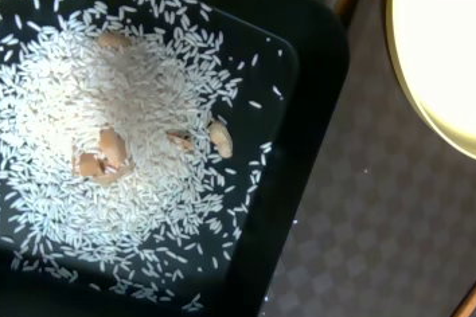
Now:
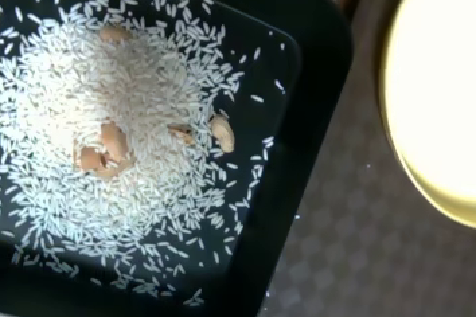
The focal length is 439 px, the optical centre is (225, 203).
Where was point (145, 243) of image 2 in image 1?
[144, 249]
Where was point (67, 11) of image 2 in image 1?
[66, 18]
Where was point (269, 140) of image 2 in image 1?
[267, 145]
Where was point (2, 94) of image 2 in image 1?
[1, 101]
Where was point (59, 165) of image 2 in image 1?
[58, 171]
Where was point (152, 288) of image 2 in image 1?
[151, 293]
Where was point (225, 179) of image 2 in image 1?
[223, 184]
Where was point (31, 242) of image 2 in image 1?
[30, 248]
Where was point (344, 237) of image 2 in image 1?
[342, 241]
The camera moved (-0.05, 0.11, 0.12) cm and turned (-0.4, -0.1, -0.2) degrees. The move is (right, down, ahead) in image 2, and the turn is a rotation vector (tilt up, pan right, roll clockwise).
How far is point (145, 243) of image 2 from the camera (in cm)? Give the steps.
Same point in image 1: (144, 249)
Lens distortion: small
Corrected for the turn = (144, 249) rotated by (0.4, 0.1, 0.2) degrees = (145, 246)
Shift in y = 246 - 243 = 3 px, too small to triangulate
Estimated depth ≈ 24.6 cm
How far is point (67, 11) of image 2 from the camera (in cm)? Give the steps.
Same point in image 1: (66, 18)
Lens distortion: small
Corrected for the turn = (66, 18) rotated by (0.4, 0.1, 0.2) degrees = (67, 14)
Shift in y = 14 - 11 = 3 px, too small to triangulate
Estimated depth ≈ 21.5 cm
